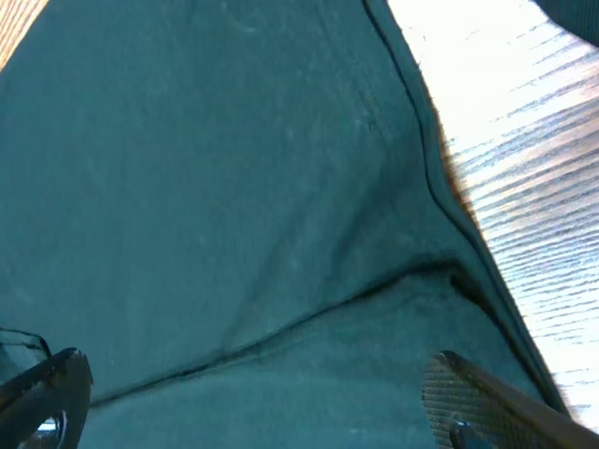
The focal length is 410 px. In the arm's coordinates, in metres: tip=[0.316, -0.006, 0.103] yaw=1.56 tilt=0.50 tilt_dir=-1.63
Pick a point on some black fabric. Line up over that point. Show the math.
Black fabric: pixel (182, 210)
Spot straight below the gripper: (374, 215)
Offset right in the picture ≈ -0.114 m
Offset up in the picture ≈ -0.020 m
Picture right, in the arm's axes = (cos(yaw), sin(yaw)) = (cos(1.56), sin(1.56)) = (0.011, 1.000)
Picture up, in the arm's axes = (-sin(yaw), cos(yaw)) = (-1.000, 0.011)
Move = offset right × picture right + offset up × picture up = -0.114 × (0.011, 1.000) + (-0.020) × (-1.000, 0.011) = (0.019, -0.114) m
New position = tip + move = (0.316, -0.006) + (0.019, -0.114) = (0.335, -0.120) m
Distance to move = √(0.019² + (-0.114)²) = 0.116 m
Lined up to begin with (within 0.02 m)? 0.116 ≥ 0.02, so no
